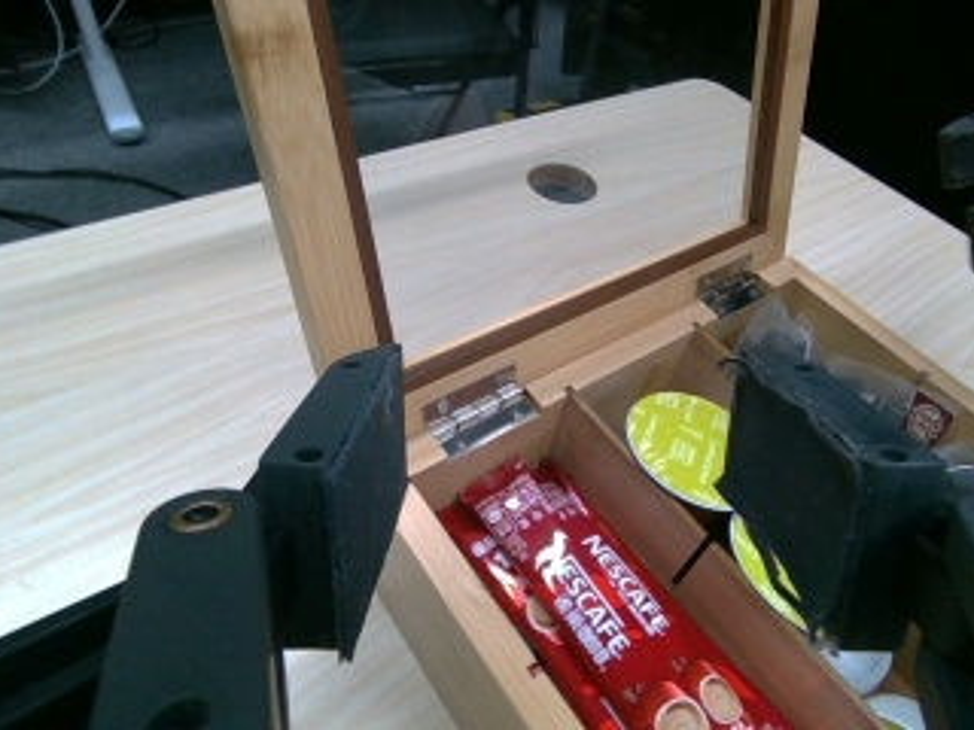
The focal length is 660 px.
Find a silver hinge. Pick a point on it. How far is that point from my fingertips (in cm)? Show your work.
Where the fingertips would meet: pixel (570, 409), depth ≈ 11.4 cm
Silver hinge: pixel (488, 406), depth ≈ 22.9 cm
Forward = object depth - fingertip depth = 22.9 - 11.4 = 11.5 cm
Right of the fingertips ≈ -1.9 cm
Down from the fingertips ≈ 0.7 cm
Total distance = sqrt(forward^2 + right^2 + down^2) = sqrt(11.5^2 + (-1.9)^2 + 0.7^2) = 11.7 cm
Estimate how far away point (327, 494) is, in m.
0.07
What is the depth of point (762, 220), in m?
0.30
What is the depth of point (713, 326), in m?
0.28
